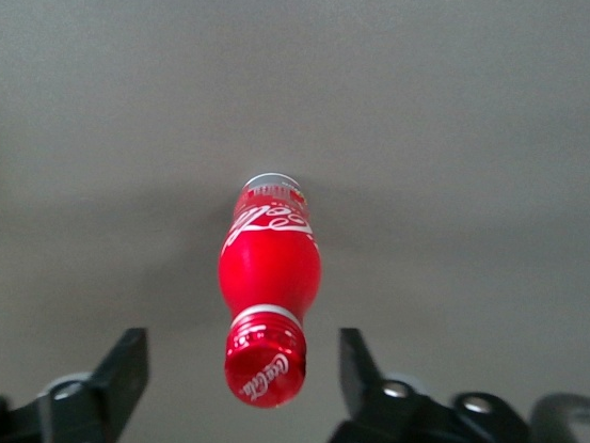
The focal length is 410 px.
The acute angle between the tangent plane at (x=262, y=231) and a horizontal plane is 77 degrees.
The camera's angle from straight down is 19 degrees.
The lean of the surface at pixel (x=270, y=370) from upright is 86 degrees.
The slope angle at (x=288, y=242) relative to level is 72 degrees.
